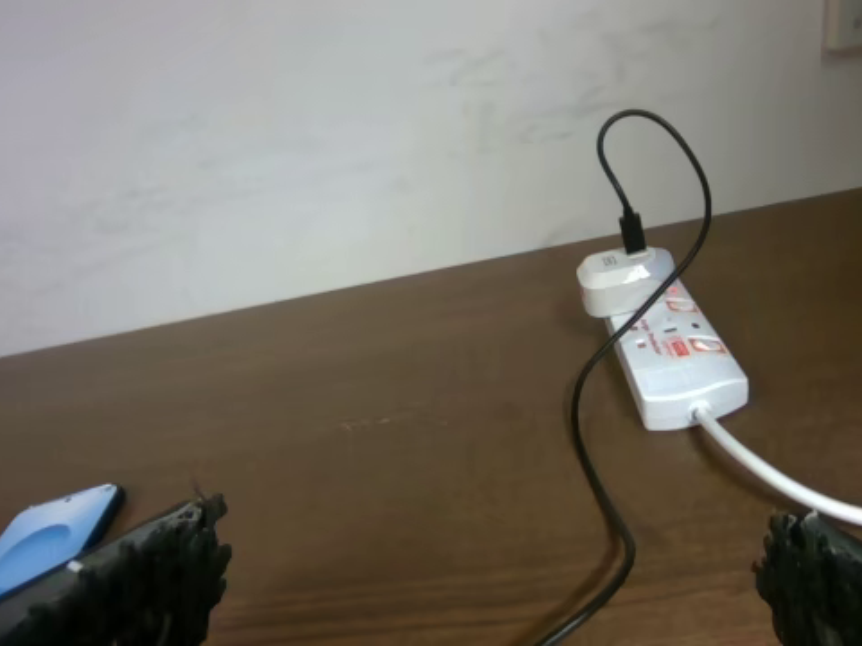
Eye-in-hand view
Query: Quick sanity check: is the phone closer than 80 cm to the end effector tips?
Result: yes
